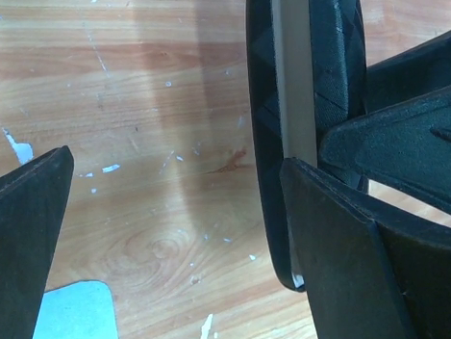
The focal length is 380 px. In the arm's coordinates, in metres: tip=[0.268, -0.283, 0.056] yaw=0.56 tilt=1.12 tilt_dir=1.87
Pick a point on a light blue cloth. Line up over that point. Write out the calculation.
Light blue cloth: at (76, 315)
Where the gripper would land: (133, 167)
Error right in the image ~ -0.024 m
Error up in the image ~ -0.068 m
Image right, in the arm's axes = (cos(yaw), sin(yaw)) = (cos(0.56), sin(0.56)) = (0.847, 0.531)
Image up, in the arm's axes = (-sin(yaw), cos(yaw)) = (-0.531, 0.847)
Move = error right * image right + error up * image up = -0.024 * (0.847, 0.531) + (-0.068) * (-0.531, 0.847) = (0.016, -0.070) m
Target = tip + move = (0.268, -0.283) + (0.016, -0.070) = (0.284, -0.353) m
Distance to move = sqrt(0.016**2 + (-0.070)**2) = 0.072 m
Lined up to begin with (within 0.02 m)? 0.072 >= 0.02, so no
